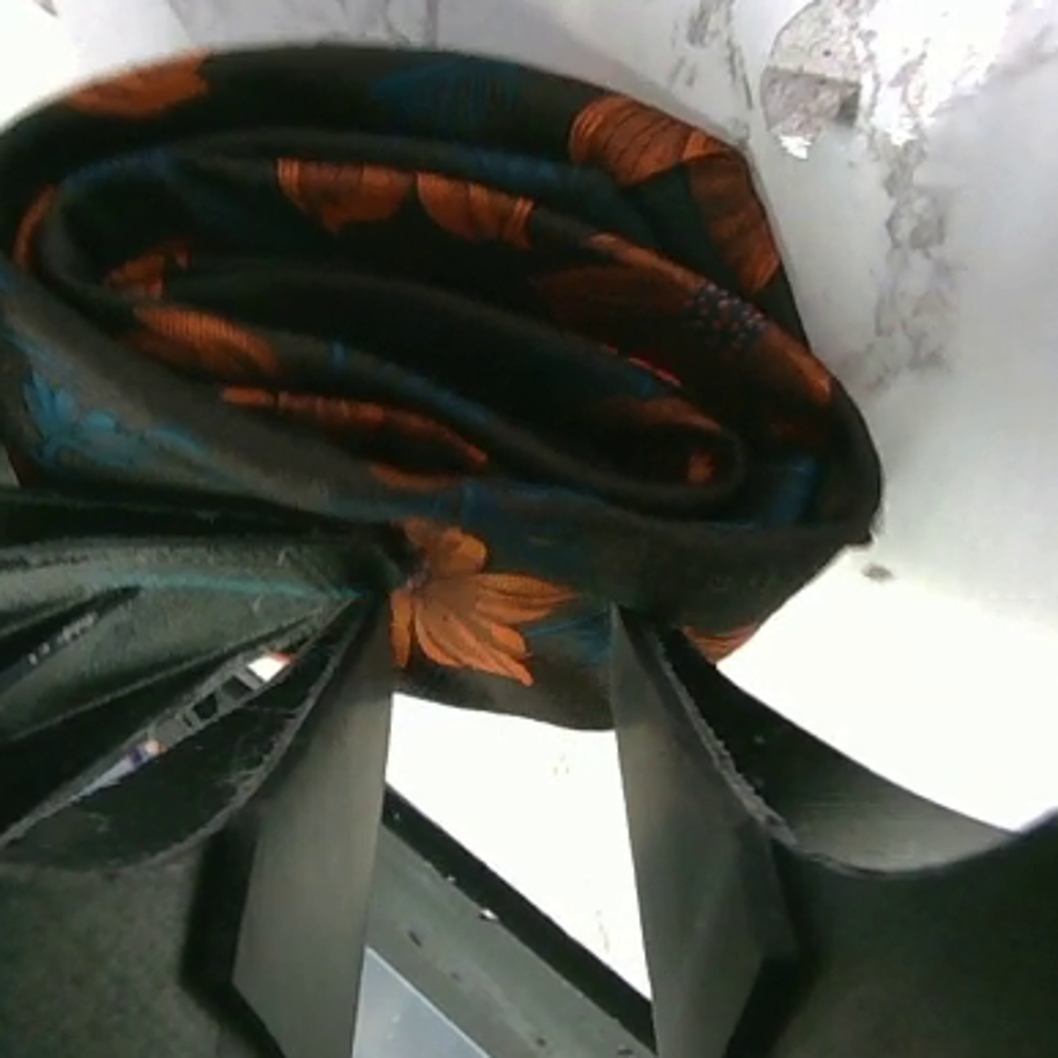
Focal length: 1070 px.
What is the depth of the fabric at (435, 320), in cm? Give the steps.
Real size ≈ 6.1 cm
Edges: (327, 523), (566, 80)
Size in pixels = √((566 - 327)² + (523 - 80)²) = 503 px
Distance from the camera = focal length × real size / size in pixels = 1070 × 6.1 / 503 = 13.0 cm
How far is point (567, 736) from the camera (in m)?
0.234
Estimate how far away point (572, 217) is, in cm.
13.4
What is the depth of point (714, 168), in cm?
12.6
